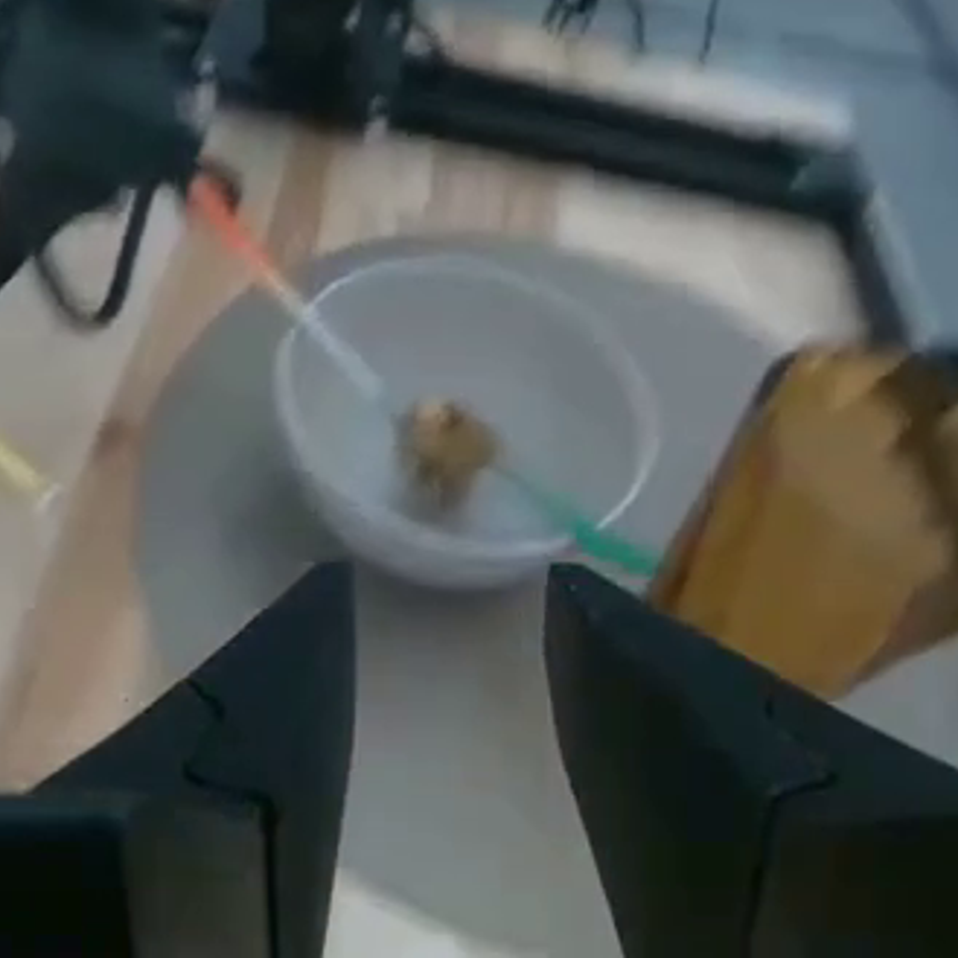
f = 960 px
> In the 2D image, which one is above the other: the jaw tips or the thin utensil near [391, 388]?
The thin utensil near [391, 388]
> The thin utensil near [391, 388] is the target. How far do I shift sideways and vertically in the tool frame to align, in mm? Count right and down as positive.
[2, 78]
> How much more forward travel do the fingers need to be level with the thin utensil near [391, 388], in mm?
322
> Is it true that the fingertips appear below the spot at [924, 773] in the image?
No
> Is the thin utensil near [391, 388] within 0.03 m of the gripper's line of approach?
No
